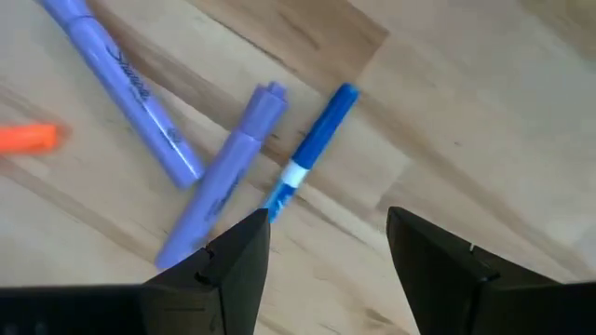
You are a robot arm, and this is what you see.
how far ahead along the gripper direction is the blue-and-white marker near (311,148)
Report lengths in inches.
approx. 2.1 inches
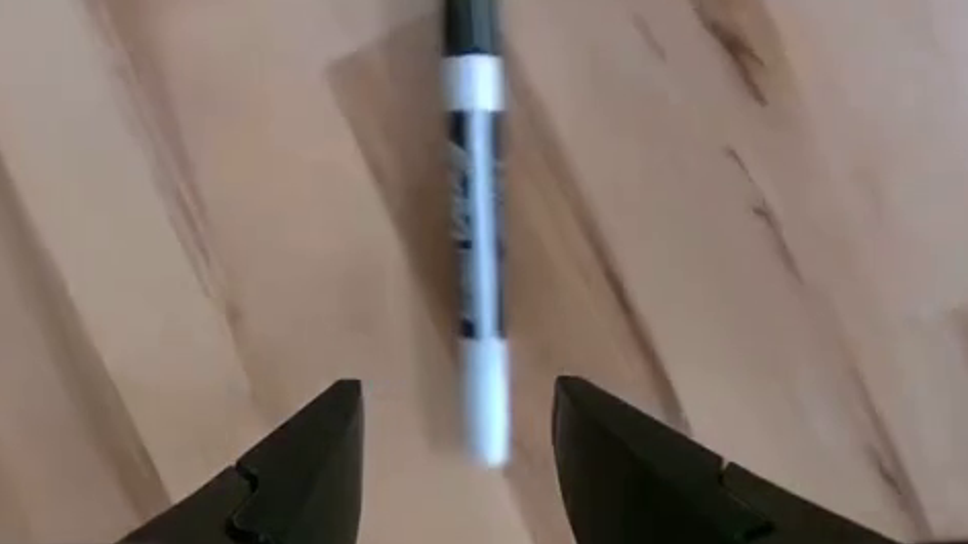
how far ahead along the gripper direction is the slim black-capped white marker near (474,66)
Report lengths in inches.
approx. 2.0 inches
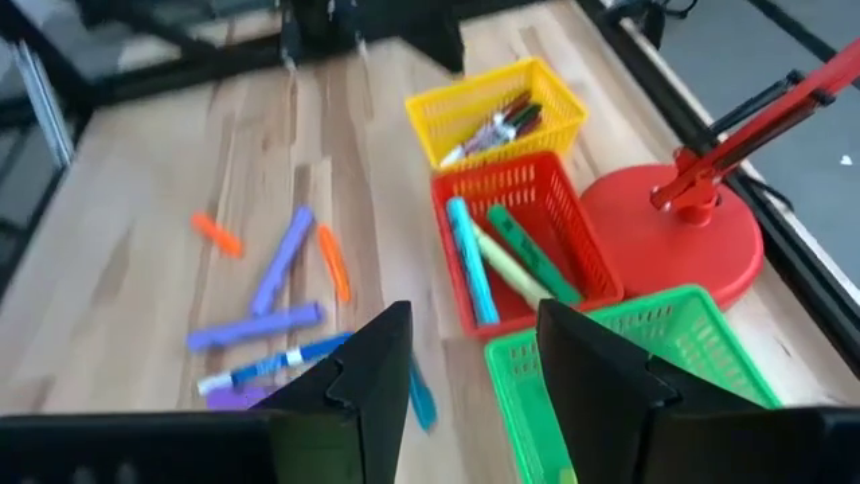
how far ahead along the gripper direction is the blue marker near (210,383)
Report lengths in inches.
approx. 7.6 inches
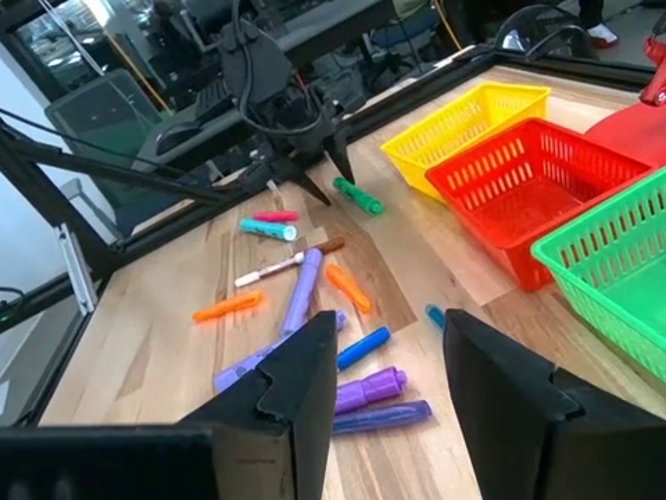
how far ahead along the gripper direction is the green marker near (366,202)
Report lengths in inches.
approx. 16.4 inches
